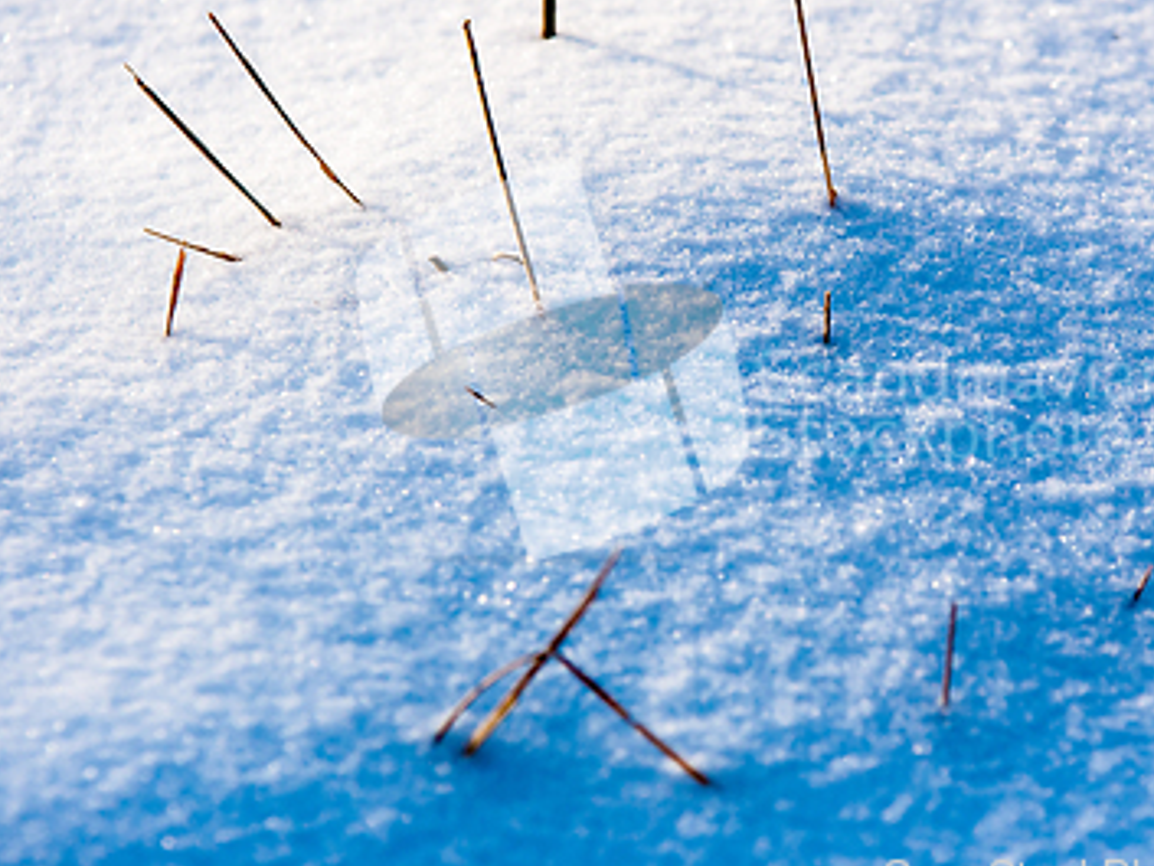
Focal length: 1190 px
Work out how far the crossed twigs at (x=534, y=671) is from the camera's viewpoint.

0.360 m

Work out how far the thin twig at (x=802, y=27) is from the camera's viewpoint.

0.440 m

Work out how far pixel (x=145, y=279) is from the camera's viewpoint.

0.496 m

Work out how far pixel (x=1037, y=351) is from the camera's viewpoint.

0.469 m

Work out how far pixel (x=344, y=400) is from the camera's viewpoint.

0.447 m

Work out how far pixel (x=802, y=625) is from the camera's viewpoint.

0.394 m

